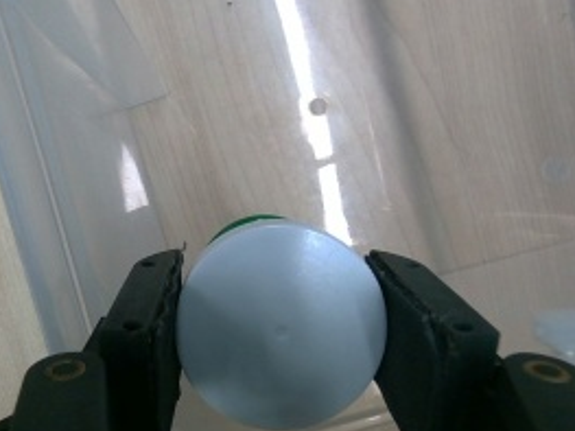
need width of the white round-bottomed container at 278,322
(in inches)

about 1.5 in

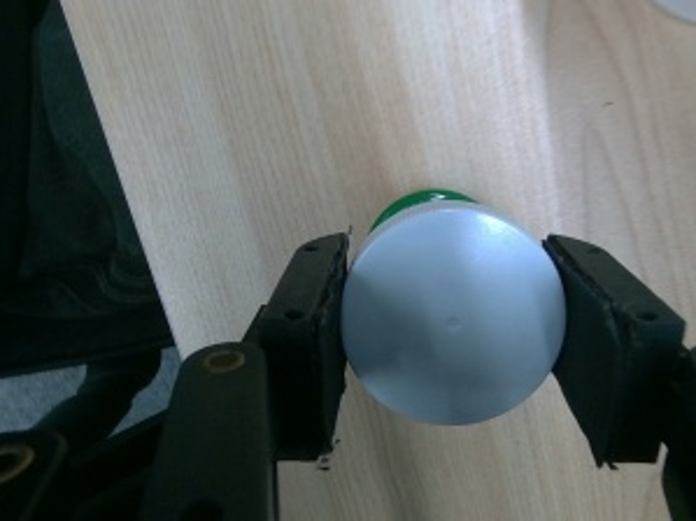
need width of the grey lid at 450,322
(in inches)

about 1.4 in

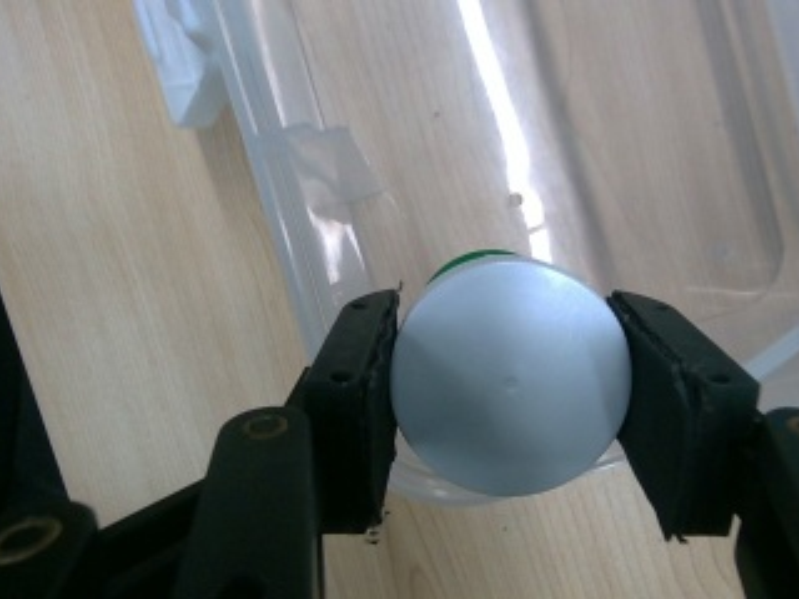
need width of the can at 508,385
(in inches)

about 1.5 in

